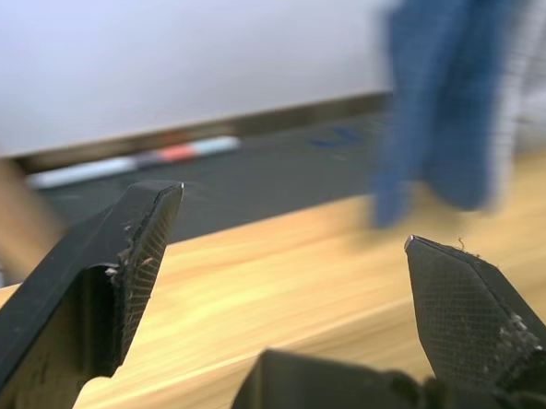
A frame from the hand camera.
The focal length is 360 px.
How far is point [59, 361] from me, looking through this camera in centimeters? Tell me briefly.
About 6.1 centimeters from the camera.
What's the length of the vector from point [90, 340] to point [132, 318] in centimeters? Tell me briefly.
Best guess: 0.8 centimeters.
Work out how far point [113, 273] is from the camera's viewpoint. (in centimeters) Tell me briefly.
Around 6.2 centimeters.
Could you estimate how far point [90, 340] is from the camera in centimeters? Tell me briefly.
Somewhere near 6.5 centimeters.
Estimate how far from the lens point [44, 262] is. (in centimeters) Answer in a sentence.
It's about 6.2 centimeters away.
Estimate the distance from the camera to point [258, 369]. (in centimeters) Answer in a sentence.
It's about 5.5 centimeters away.
